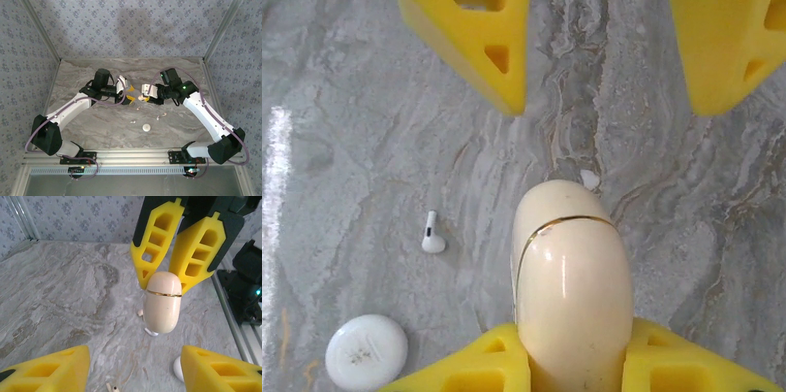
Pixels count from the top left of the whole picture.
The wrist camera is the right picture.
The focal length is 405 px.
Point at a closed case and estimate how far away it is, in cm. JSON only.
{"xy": [569, 275], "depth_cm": 7.3}
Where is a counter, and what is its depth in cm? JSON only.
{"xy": [342, 101], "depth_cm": 31.6}
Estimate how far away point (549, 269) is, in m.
0.075
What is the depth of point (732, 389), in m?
0.063
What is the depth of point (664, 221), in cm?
36.8
